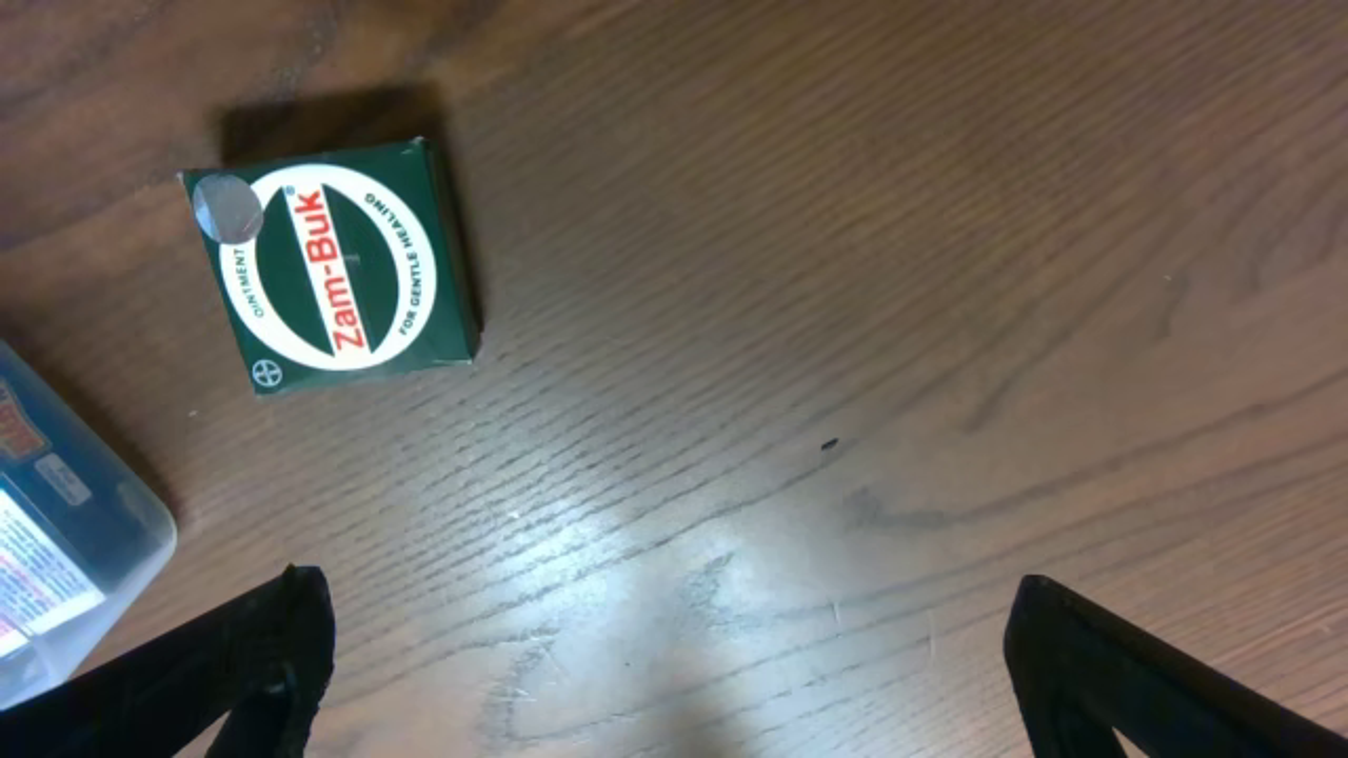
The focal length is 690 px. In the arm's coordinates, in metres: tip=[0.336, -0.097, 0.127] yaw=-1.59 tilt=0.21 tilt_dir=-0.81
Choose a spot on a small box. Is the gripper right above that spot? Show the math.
Small box: pixel (329, 230)
Going straight down, the gripper lands at: (607, 363)
Offset right in the image ≈ -0.073 m
Offset up in the image ≈ 0.047 m
Image right, in the arm's axes = (cos(yaw), sin(yaw)) = (cos(-1.59), sin(-1.59)) = (-0.019, -1.000)
Image up, in the arm's axes = (-sin(yaw), cos(yaw)) = (1.000, -0.019)
Move = offset right × image right + offset up × image up = -0.073 × (-0.019, -1.000) + 0.047 × (1.000, -0.019) = (0.048, 0.072) m
New position = tip + move = (0.336, -0.097) + (0.048, 0.072) = (0.384, -0.025) m
Length of the move = √(0.048² + 0.072²) = 0.087 m
Lined up (within 0.02 m)? 0.087 ≥ 0.02, so no
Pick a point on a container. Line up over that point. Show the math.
Container: pixel (87, 523)
Going straight down, the gripper lands at: (607, 363)
Offset right in the image ≈ -0.156 m
Offset up in the image ≈ -0.039 m
Image right, in the arm's axes = (cos(yaw), sin(yaw)) = (cos(-1.59), sin(-1.59)) = (-0.019, -1.000)
Image up, in the arm's axes = (-sin(yaw), cos(yaw)) = (1.000, -0.019)
Move = offset right × image right + offset up × image up = -0.156 × (-0.019, -1.000) + (-0.039) × (1.000, -0.019) = (-0.036, 0.157) m
New position = tip + move = (0.336, -0.097) + (-0.036, 0.157) = (0.300, 0.060) m
Length of the move = √((-0.036)² + 0.157²) = 0.161 m
Lined up already (within 0.02 m)? 0.161 ≥ 0.02, so no
